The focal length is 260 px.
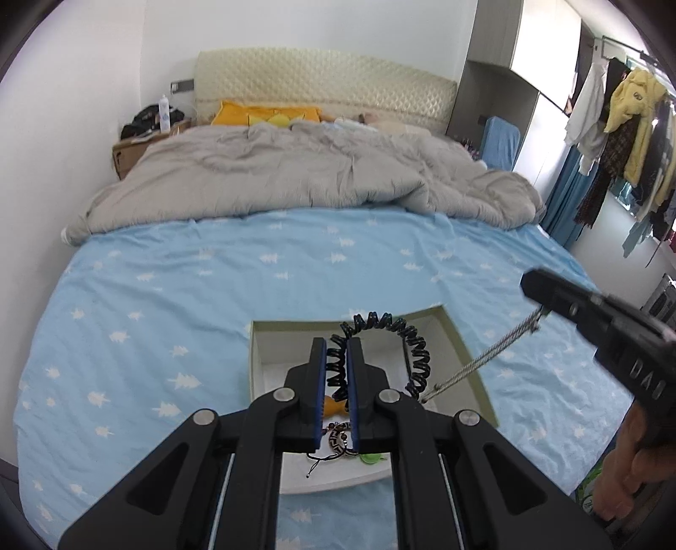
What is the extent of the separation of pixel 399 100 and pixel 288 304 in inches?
63.81

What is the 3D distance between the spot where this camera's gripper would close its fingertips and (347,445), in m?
0.22

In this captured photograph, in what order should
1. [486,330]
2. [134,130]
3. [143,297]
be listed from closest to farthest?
[143,297]
[486,330]
[134,130]

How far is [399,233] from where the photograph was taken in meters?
0.60

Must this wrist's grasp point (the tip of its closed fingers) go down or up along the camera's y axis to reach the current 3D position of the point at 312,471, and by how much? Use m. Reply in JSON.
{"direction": "down", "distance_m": 0.192}

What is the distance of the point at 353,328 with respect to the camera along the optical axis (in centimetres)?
12.8

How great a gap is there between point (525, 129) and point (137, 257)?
2.13 m

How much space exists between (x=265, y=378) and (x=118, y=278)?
0.37 metres

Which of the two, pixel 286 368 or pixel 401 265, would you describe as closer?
pixel 286 368

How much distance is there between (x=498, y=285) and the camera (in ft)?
1.75

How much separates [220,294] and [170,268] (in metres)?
0.13

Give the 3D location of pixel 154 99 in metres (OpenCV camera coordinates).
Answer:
(-1.196, -1.191, 1.098)

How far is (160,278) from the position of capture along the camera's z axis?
1.338 ft

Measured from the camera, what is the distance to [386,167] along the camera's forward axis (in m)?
0.71

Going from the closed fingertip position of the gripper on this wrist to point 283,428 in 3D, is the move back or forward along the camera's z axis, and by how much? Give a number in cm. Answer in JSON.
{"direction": "back", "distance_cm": 6.2}

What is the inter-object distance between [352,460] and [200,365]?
0.24 meters

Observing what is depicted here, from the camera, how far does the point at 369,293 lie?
46.3 centimetres

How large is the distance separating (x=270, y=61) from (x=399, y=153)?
3.217 ft

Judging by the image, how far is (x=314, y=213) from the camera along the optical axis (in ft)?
1.98

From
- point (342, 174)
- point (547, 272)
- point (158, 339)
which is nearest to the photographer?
point (547, 272)

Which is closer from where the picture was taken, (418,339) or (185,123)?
(418,339)

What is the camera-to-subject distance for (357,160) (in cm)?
80.2

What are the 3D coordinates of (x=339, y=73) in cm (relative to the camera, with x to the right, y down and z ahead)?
(3.0, -123.9, 121.8)

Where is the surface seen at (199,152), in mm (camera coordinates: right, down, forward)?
(-475, -444, 748)

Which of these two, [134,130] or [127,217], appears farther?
[134,130]

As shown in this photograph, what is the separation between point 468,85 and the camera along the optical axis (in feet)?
4.28

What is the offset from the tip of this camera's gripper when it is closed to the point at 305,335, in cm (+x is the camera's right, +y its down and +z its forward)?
(-3.3, 3.1, 16.1)
